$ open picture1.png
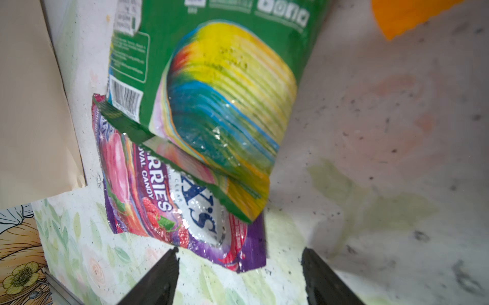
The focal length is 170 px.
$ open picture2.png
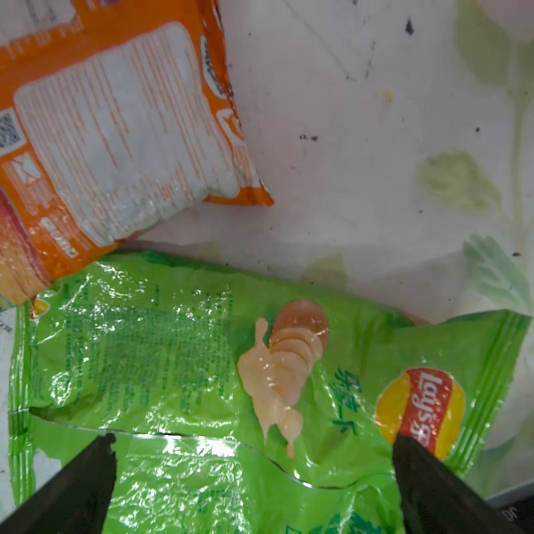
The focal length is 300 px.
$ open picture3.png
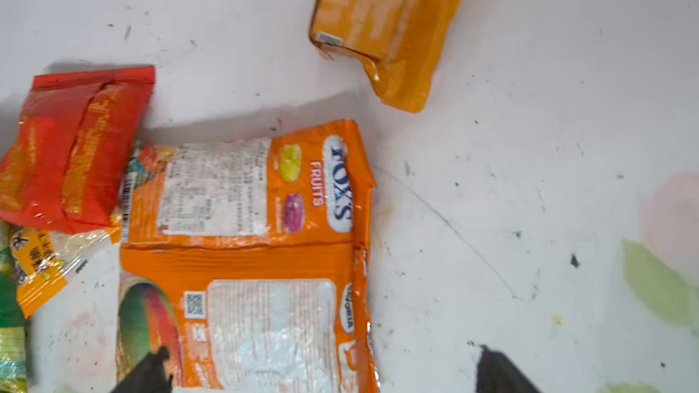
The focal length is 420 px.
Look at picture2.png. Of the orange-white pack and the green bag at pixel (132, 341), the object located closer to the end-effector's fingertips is the green bag.
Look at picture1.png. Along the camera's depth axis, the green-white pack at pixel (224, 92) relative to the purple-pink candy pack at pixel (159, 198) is closer.
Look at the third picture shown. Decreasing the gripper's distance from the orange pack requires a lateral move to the left.
